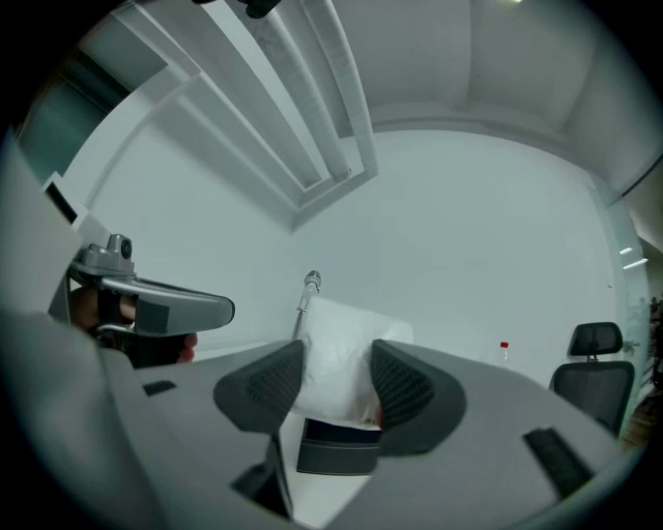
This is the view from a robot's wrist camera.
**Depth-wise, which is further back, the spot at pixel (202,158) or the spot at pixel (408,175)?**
spot at pixel (408,175)

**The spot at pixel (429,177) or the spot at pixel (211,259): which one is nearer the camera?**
spot at pixel (211,259)

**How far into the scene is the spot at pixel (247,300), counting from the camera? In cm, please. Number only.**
70.8

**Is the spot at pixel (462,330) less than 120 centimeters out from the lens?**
yes

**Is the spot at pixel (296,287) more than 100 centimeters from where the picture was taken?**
no

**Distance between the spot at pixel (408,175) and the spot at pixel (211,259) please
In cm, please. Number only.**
110.0

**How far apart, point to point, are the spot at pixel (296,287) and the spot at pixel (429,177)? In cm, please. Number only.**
99.2

